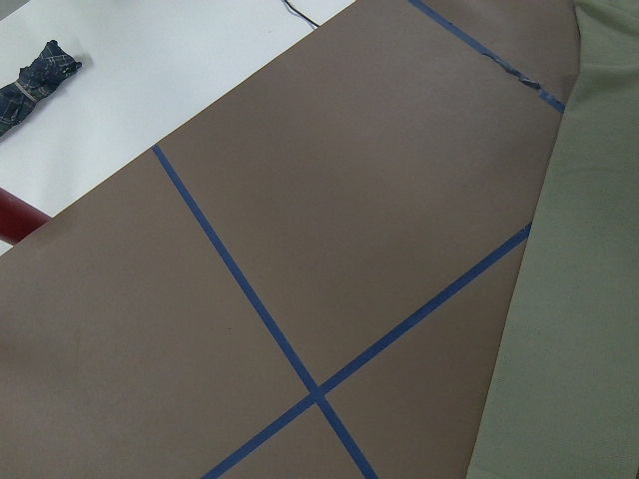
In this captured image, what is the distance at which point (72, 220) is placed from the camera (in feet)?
2.029

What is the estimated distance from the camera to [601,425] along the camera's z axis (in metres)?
0.395

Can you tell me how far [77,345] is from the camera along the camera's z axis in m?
0.543

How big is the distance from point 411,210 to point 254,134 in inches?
9.19

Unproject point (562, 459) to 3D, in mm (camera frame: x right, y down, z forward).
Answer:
(206, 185, 392)

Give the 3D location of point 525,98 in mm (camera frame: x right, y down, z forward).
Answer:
(237, -166, 535)

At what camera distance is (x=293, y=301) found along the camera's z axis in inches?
19.84

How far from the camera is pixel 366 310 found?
0.482m

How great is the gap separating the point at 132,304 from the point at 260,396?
196mm

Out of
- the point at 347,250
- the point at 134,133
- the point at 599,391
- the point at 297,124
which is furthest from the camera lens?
the point at 134,133

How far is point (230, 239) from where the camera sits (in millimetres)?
553

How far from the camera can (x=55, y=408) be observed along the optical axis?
20.39 inches

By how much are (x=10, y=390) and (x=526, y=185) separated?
628mm

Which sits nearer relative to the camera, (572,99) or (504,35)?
(572,99)

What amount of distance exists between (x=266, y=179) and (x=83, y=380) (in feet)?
1.026

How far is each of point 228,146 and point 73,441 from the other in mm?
386

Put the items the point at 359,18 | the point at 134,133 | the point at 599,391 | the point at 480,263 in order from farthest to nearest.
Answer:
1. the point at 134,133
2. the point at 359,18
3. the point at 480,263
4. the point at 599,391

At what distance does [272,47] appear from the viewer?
2.616 ft

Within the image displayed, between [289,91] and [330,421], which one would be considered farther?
[289,91]

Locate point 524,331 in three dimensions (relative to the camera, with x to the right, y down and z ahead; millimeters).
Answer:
(193, 85, 438)

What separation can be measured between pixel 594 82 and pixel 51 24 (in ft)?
3.335

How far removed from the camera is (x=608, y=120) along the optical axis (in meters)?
0.501

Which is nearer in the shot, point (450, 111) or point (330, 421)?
point (330, 421)
